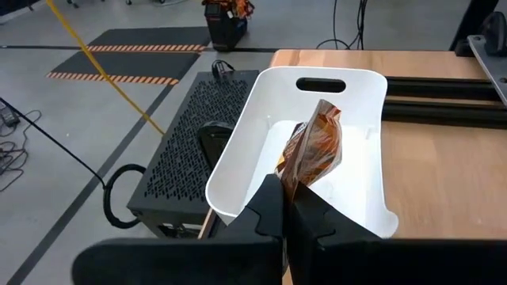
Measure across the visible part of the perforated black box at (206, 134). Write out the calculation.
True span ≈ 61.9 cm
Edge pixels: (154, 233), (240, 70)
Span in pixels = √((240 − 154)² + (233 − 70)²) = 184 px
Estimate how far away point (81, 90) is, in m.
2.127
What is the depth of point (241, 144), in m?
0.246
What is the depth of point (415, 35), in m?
2.015
